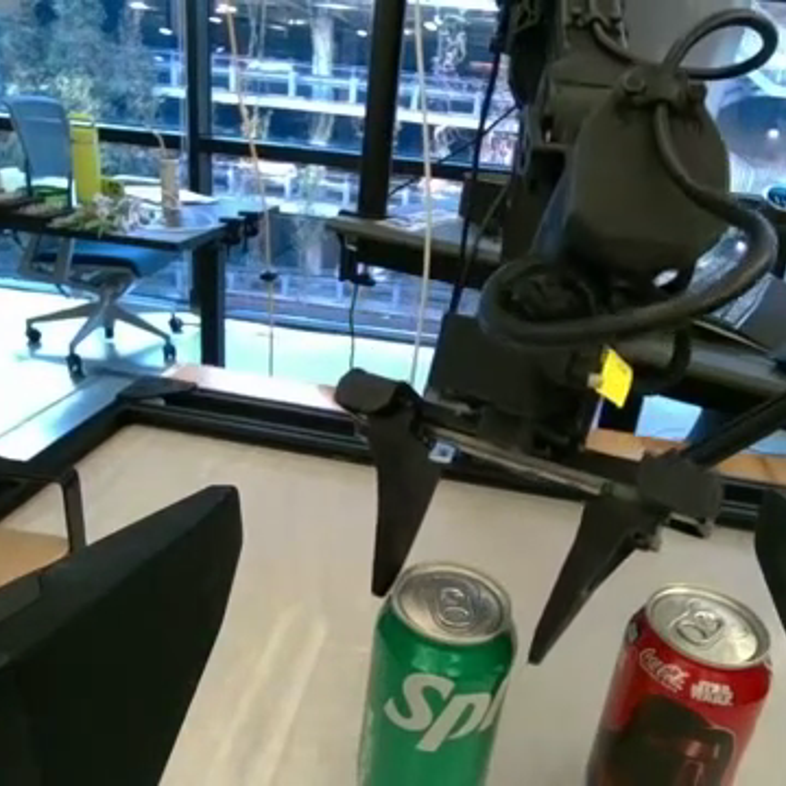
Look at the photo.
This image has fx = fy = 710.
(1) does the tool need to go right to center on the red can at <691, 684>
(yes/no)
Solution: yes
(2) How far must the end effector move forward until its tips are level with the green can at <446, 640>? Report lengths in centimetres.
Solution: about 14.5 cm
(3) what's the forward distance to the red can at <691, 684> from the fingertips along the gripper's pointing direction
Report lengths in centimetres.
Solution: about 14.4 cm
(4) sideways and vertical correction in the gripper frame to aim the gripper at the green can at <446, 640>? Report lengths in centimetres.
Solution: right: 0.3 cm, down: 13.8 cm
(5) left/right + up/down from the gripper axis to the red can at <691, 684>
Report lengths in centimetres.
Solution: right: 10.8 cm, down: 16.0 cm
